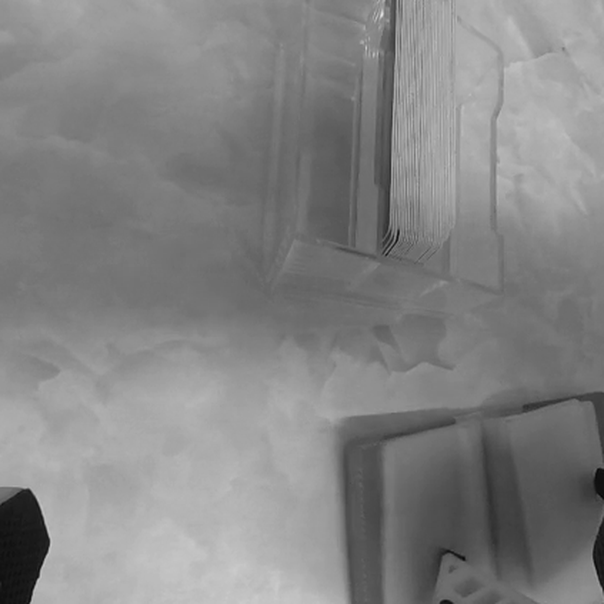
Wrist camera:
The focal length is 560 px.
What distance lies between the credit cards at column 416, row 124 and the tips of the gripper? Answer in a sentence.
The credit cards at column 416, row 124 is 12.4 centimeters away.
